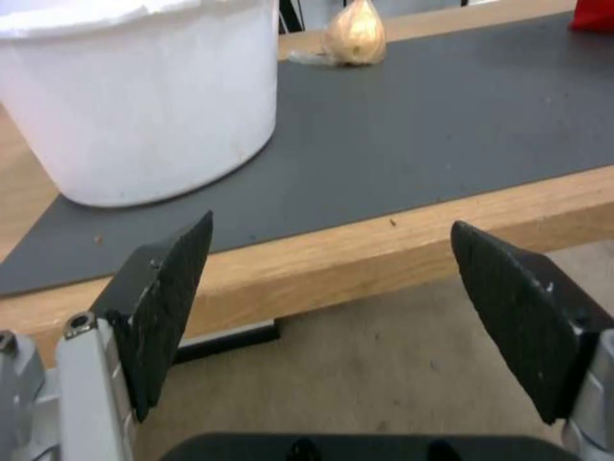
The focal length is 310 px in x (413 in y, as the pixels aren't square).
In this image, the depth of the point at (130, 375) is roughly 78 mm.
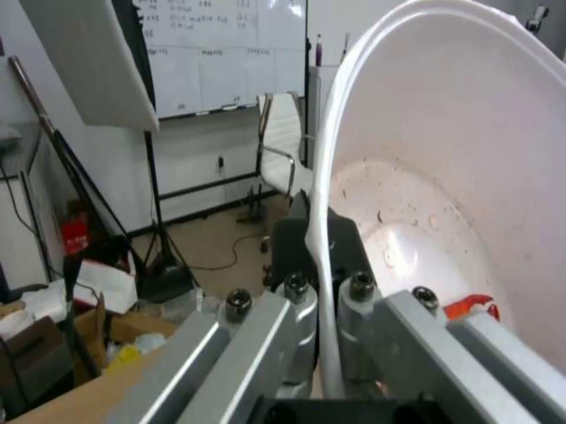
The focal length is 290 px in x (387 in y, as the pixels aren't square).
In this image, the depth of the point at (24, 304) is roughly 899 mm.
